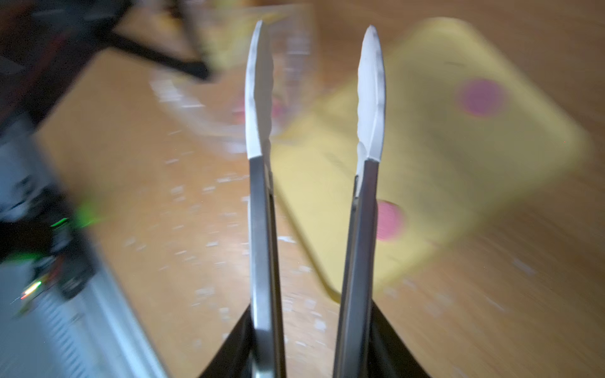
To line up with the tray at (458, 170), the gripper must shift right.
The forward distance from the fingertips along the approach axis to the tray at (458, 170) is 6.3 inches.
